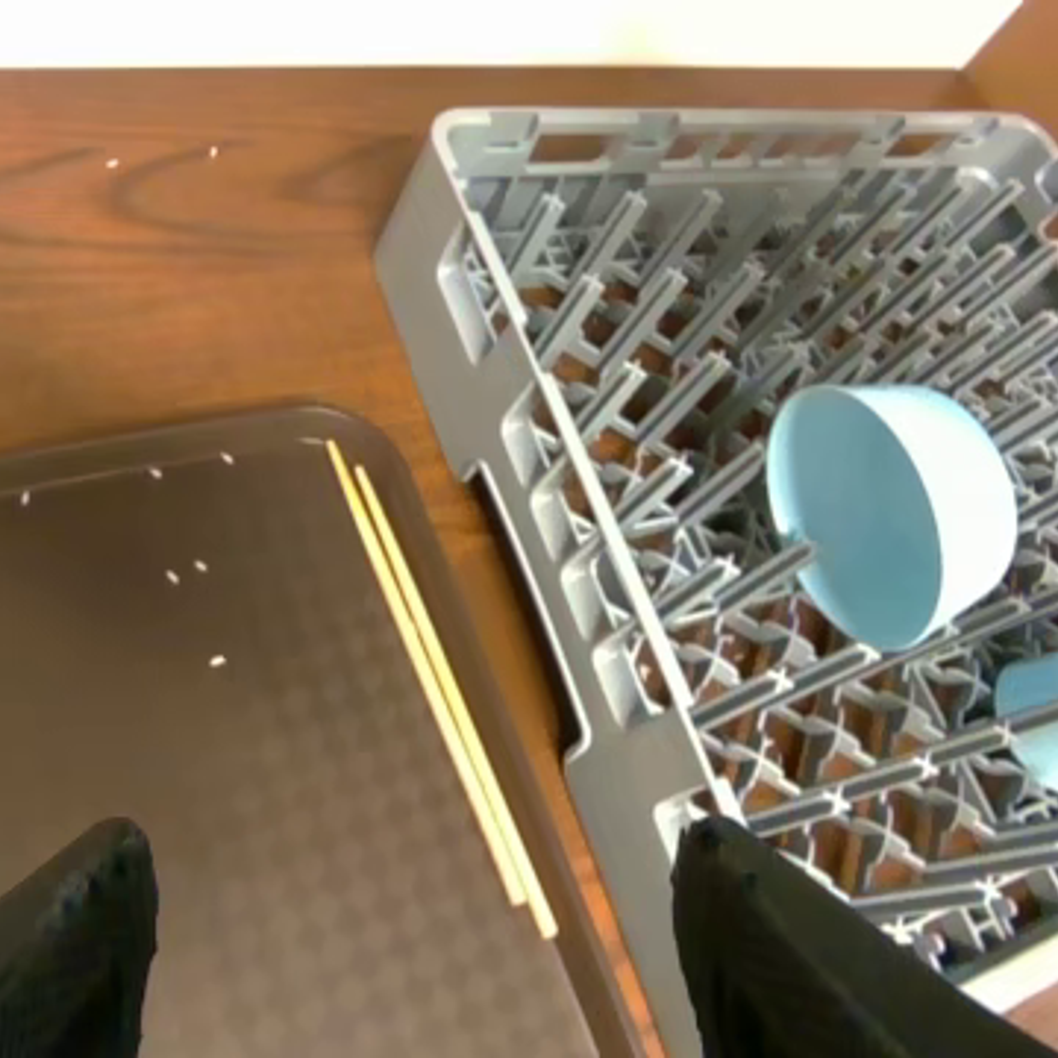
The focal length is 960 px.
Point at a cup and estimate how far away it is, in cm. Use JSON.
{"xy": [886, 471], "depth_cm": 38.0}
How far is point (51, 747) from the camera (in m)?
0.391
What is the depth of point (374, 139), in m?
0.607
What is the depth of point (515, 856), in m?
0.427
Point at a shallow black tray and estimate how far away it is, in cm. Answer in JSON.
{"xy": [348, 941], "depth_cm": 39.2}
